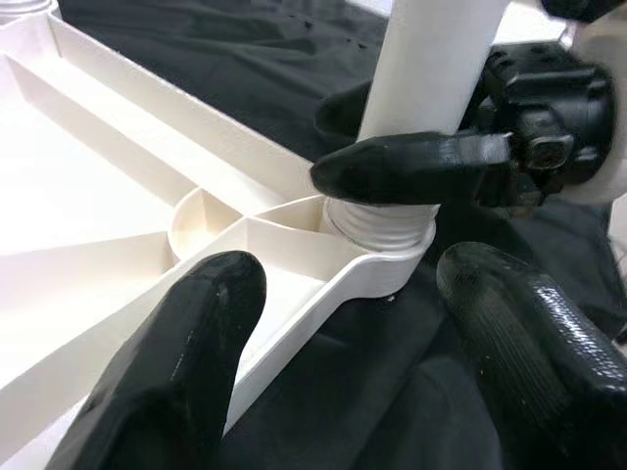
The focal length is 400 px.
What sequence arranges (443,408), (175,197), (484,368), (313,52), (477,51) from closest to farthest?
(484,368), (477,51), (443,408), (175,197), (313,52)

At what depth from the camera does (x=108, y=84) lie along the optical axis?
0.268m

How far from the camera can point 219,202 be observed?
0.618 feet

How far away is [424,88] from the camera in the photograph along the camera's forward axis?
0.127 meters

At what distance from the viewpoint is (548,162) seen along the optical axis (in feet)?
0.422

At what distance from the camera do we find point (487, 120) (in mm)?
144

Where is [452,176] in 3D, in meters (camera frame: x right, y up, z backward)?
(0.044, 0.018, -0.131)

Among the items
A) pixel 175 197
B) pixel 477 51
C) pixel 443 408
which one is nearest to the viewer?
pixel 477 51

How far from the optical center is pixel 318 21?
42.5 cm

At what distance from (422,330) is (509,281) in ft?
0.385

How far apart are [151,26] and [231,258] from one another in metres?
0.362

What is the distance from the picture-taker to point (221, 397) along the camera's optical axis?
74 mm

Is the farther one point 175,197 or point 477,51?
point 175,197

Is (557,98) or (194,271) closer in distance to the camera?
(194,271)

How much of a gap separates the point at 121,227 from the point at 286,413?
0.393 feet

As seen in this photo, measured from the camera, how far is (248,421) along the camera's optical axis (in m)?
0.144

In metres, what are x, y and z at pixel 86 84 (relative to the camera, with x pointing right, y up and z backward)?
(-0.157, 0.101, -0.270)

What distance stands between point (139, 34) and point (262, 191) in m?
0.238

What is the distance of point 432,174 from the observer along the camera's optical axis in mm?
129

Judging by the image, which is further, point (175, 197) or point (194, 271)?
point (175, 197)

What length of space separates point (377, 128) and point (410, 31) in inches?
1.31

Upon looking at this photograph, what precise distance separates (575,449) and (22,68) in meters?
0.320

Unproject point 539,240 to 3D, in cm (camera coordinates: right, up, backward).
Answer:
(13.3, -0.5, -23.7)
